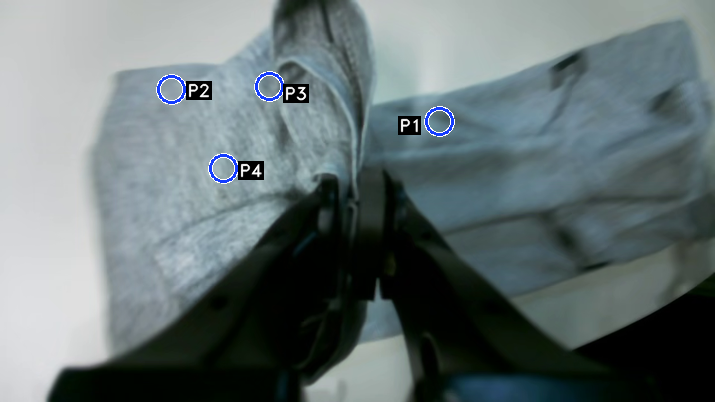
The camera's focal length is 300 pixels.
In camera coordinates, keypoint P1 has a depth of 0.215 m.
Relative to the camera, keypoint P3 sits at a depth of 0.193 m.
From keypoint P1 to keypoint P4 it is 0.145 m.
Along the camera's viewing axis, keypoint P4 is 0.175 m out.
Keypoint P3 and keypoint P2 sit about 0.058 m from each other.
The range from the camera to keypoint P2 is 0.183 m.
